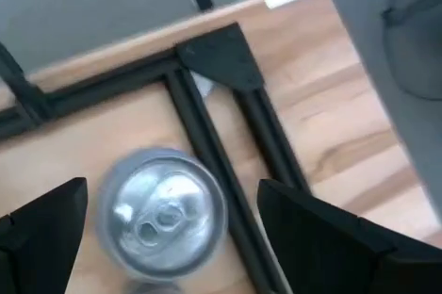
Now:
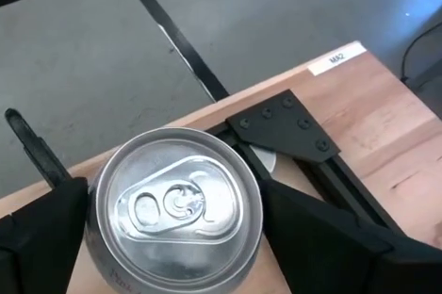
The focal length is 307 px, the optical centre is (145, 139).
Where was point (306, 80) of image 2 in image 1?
[260, 13]
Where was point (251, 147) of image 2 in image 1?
[191, 73]
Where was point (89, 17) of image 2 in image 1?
out of view
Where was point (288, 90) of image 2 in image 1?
[236, 23]
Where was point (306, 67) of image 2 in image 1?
out of view
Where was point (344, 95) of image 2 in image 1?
[289, 32]
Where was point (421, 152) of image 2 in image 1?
[337, 92]
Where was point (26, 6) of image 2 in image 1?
out of view
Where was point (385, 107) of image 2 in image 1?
[321, 48]
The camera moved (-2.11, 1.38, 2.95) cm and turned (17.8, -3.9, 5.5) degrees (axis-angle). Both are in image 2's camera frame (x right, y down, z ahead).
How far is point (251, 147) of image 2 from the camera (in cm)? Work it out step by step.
Same point in image 1: (191, 73)
Lens distortion: small
With the camera's turn undone = (191, 73) rotated by (-17.8, 3.9, -5.5) degrees = (210, 164)
Disparity in x = 210 - 251 = -41 px
Pixels from centre = 210 - 145 = 65 px
Depth = (focal length × move right - pixels from centre × move ahead) / disparity = (307 × (-2.11) - 65 × 2.95) / (-41) = (-647.77 - 191.75) / (-41) = -839.52 / (-41) = 20.5 cm
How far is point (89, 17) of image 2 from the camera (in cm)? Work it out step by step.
Same point in image 1: out of view, so can't triangulate
Depth by eye ≈ 129.3 cm
